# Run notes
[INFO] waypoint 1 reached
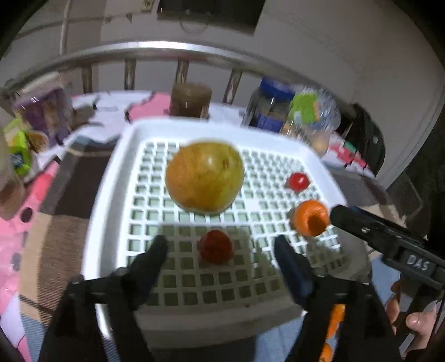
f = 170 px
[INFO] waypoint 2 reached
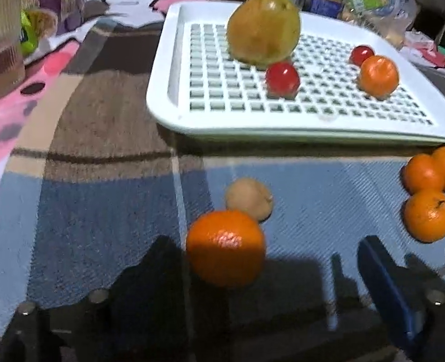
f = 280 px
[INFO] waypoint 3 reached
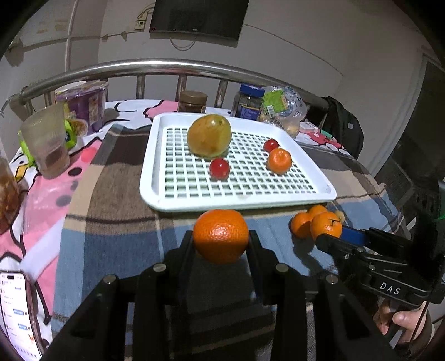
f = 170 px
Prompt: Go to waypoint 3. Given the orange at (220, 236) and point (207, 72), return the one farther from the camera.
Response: point (207, 72)

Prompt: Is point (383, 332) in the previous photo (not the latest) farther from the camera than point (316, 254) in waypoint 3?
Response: No.

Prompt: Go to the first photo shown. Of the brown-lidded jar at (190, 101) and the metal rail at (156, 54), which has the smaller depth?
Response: brown-lidded jar

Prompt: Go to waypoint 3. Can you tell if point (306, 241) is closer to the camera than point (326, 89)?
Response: Yes.

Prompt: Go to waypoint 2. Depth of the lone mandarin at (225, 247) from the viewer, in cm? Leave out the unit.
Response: 11.5

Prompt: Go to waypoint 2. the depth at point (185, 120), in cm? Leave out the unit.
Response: 15.7

